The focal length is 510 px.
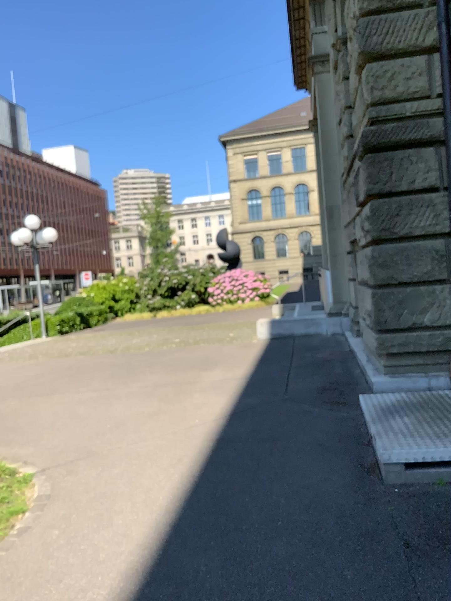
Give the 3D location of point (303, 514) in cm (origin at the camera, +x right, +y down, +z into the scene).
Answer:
(49, 136, 314)

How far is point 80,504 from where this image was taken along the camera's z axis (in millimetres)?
3555

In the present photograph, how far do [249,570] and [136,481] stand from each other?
147 centimetres

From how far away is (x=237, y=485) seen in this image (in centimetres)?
362

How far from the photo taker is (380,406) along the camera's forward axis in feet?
14.0

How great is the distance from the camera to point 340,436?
432cm

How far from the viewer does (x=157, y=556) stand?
286 cm

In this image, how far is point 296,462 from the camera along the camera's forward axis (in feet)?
12.8

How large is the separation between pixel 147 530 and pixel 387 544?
1.42 metres

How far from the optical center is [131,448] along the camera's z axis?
452 centimetres

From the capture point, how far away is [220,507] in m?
3.34

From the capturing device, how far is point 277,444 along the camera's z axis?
434cm

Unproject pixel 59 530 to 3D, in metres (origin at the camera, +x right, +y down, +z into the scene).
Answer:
(-1.06, 1.51, 3.23)

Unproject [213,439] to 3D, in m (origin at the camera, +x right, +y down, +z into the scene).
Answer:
(-0.10, 1.32, 4.61)
